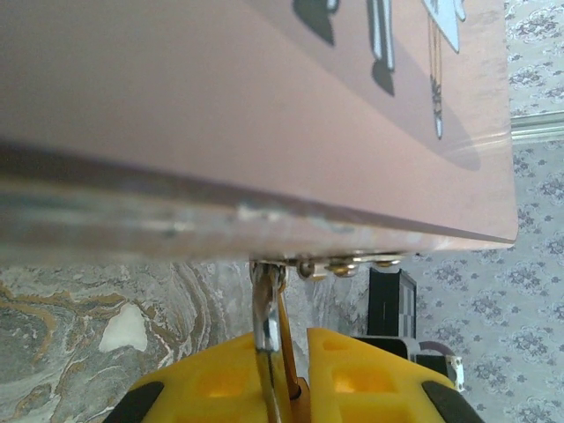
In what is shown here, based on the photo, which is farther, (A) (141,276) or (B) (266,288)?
(A) (141,276)

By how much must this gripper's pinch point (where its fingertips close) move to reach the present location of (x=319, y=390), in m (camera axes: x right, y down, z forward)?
(0.004, -0.004, -0.034)

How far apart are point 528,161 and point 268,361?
802mm

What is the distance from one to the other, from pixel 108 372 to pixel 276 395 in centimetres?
9.3

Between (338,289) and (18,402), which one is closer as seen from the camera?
(18,402)

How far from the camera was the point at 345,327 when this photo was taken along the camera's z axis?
0.373 m

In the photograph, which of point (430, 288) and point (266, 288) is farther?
point (430, 288)

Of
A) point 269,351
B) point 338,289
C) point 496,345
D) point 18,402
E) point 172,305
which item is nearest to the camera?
point 269,351

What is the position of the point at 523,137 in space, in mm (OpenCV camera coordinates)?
(487, -154, 700)

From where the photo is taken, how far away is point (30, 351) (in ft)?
0.329

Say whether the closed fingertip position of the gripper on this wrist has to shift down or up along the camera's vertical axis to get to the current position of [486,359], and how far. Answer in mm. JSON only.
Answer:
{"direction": "down", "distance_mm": 231}

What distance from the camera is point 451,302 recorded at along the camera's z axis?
0.673 m

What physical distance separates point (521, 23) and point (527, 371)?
56.0cm

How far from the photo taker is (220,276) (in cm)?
18.2

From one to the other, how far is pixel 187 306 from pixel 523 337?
2.201ft

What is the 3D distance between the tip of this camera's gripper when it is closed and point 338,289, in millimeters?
274

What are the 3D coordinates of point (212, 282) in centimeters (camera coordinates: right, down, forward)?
(-3.7, 3.6, 17.6)

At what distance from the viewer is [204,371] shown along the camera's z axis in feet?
0.213

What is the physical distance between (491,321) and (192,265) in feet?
2.162

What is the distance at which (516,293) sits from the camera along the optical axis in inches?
24.89

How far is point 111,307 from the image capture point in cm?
12.4

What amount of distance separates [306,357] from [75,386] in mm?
89

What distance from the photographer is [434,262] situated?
71.0cm

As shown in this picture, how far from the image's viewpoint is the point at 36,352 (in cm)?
10.2

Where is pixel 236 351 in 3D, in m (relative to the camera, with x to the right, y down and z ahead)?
(-0.011, 0.029, 0.073)

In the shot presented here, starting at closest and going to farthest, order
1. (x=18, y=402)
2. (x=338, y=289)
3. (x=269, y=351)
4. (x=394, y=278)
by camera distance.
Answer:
(x=269, y=351), (x=18, y=402), (x=338, y=289), (x=394, y=278)

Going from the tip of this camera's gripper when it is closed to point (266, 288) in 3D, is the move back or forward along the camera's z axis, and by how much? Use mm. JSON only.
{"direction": "back", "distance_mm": 27}
